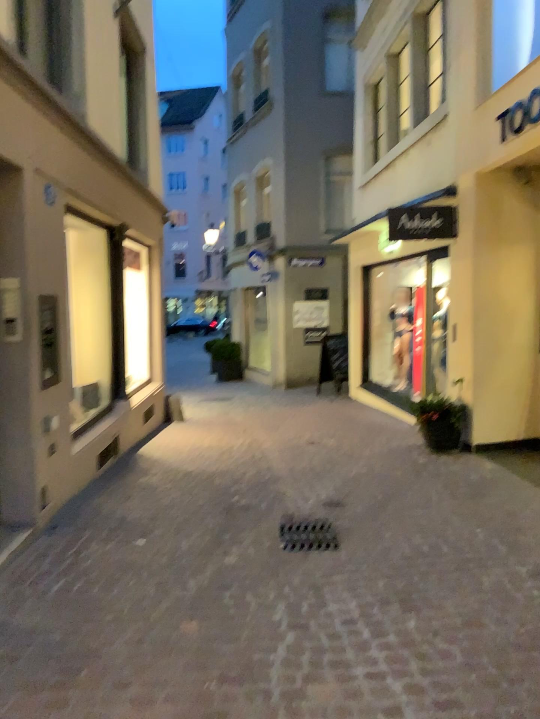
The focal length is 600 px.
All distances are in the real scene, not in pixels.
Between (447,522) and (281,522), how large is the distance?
1123mm

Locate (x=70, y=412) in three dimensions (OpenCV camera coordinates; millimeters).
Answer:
(-1516, 468, 4559)

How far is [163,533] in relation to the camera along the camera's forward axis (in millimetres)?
3898

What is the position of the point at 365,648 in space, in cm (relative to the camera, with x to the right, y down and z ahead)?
(40, 124, 248)

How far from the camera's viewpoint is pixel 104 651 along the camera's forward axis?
8.10 ft

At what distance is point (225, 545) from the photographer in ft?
12.3

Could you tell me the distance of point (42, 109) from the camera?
13.4 feet

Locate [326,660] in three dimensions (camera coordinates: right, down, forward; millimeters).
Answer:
(231, 1242, 2402)

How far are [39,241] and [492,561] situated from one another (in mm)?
3514

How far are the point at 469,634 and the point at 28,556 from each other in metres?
2.52

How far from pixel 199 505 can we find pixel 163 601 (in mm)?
1508

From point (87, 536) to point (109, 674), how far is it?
1.64 m

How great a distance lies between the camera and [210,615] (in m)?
2.82

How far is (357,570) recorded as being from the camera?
339 centimetres

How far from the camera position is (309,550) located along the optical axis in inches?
146

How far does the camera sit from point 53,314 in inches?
173

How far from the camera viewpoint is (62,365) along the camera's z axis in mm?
4461
